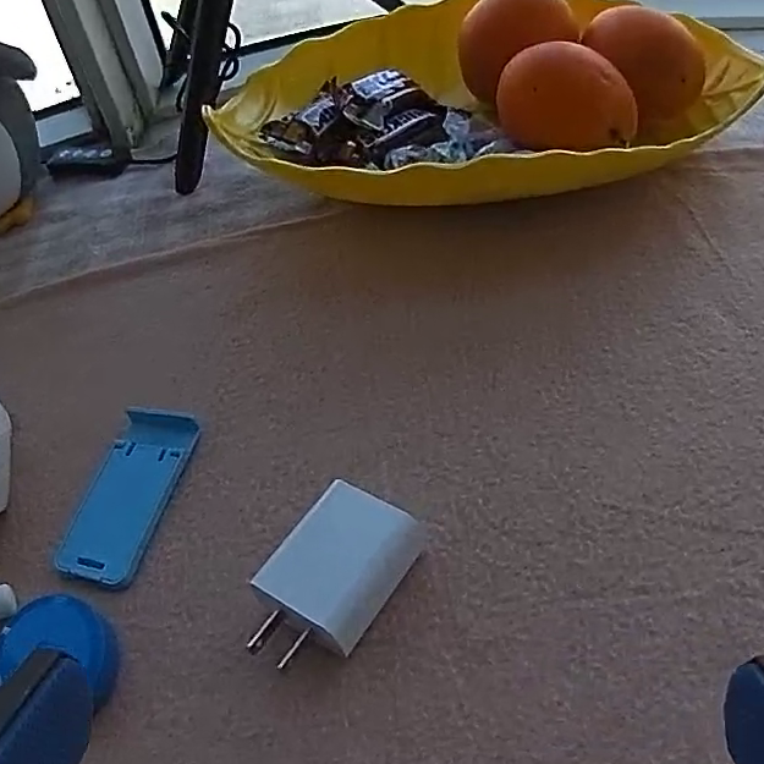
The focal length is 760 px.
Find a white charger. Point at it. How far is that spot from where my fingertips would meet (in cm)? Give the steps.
Where the fingertips would meet: at (412, 647), depth ≈ 12.9 cm
White charger: at (339, 577), depth ≈ 22.8 cm
Ahead = object depth - fingertip depth = 22.8 - 12.9 = 9.9 cm
Right of the fingertips ≈ -2.2 cm
Down from the fingertips ≈ 0.6 cm
Distance = √(ahead² + right² + down²) = √(9.9² + (-2.2)² + 0.6²) = 10.2 cm
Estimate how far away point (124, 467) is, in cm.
29.3
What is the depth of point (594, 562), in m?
0.242
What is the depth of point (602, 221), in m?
0.350
